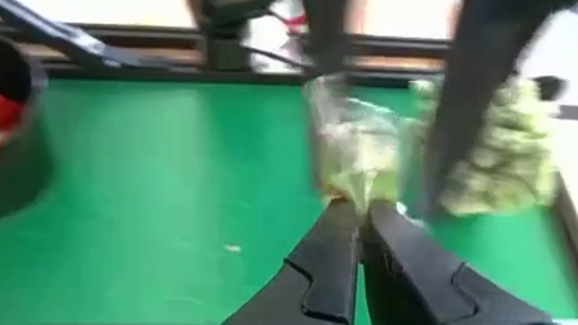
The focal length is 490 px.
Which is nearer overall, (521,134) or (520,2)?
(520,2)

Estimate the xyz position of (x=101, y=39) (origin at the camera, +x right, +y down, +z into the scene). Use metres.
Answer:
(-0.221, -0.146, 0.584)

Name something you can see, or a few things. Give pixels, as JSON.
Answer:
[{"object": "pale clear-greenish candy", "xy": [355, 156]}]

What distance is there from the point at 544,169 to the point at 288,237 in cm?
24.7

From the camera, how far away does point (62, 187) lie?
0.49 metres

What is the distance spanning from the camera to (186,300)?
445 mm

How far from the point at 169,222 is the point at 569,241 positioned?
419 millimetres

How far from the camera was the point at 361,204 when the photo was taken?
10.3cm

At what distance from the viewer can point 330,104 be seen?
0.12m

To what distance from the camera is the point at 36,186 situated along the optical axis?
0.47 meters

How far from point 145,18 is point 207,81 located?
12.5 cm

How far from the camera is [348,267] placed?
0.07 m

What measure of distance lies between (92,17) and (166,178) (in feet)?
0.83

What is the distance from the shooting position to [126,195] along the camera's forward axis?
0.49 metres

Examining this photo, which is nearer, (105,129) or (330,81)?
(330,81)

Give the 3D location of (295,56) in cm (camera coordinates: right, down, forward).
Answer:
(0.9, -13.0, 59.3)

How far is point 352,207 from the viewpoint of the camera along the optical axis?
0.331 feet

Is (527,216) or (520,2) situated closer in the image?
(520,2)
